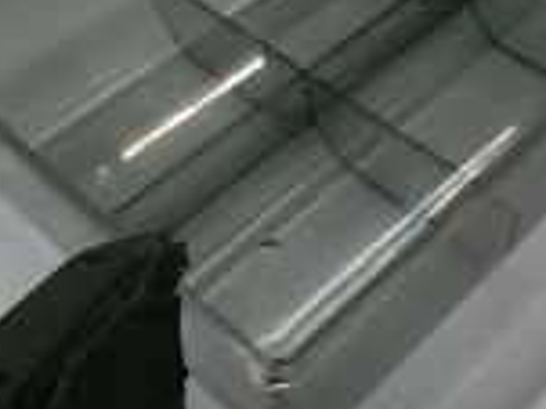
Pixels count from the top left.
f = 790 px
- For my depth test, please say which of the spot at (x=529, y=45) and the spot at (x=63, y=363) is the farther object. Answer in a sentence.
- As for the spot at (x=529, y=45) and the spot at (x=63, y=363), the farther away is the spot at (x=529, y=45).
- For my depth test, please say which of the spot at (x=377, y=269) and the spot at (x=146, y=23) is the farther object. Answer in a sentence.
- As for the spot at (x=377, y=269) and the spot at (x=146, y=23), the farther away is the spot at (x=146, y=23).
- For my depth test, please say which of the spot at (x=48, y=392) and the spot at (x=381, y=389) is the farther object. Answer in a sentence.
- As for the spot at (x=48, y=392) and the spot at (x=381, y=389), the farther away is the spot at (x=381, y=389).
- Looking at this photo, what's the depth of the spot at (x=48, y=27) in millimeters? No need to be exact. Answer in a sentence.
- The z-distance from the camera to the spot at (x=48, y=27) is 211 mm.
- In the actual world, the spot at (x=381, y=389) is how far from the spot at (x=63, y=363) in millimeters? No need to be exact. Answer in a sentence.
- The distance of the spot at (x=381, y=389) from the spot at (x=63, y=363) is about 100 mm.
